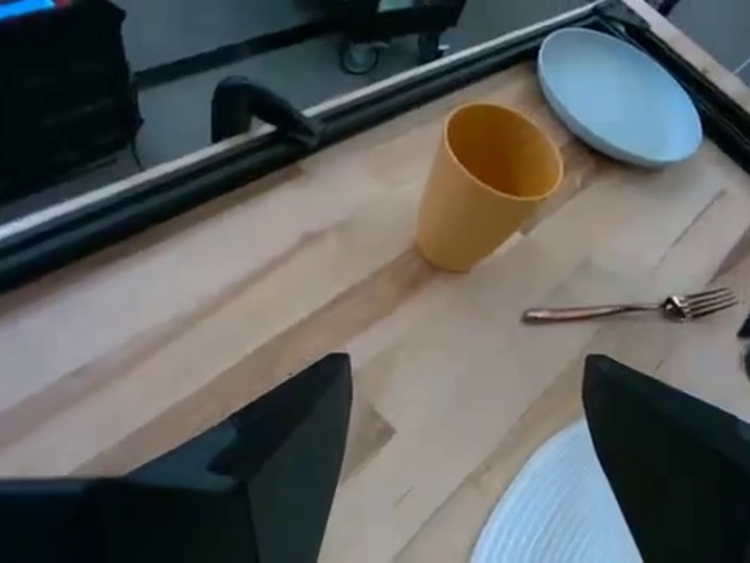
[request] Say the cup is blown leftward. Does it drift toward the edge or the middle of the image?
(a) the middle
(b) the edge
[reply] (a) the middle
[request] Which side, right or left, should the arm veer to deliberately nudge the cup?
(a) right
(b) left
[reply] (a) right
